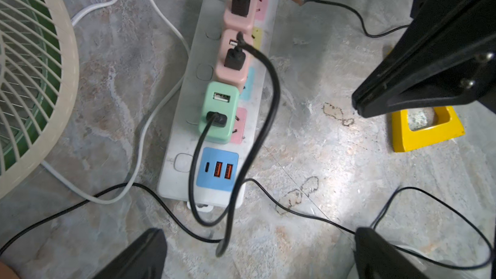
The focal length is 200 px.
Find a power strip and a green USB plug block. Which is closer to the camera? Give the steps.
Power strip: at (211, 191), depth ≈ 18.5 cm
Green USB plug block: at (221, 99), depth ≈ 15.4 cm
Depths: 15.4 < 18.5
Answer: green USB plug block
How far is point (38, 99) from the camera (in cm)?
15.8
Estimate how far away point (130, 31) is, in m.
0.220
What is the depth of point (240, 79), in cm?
15.8
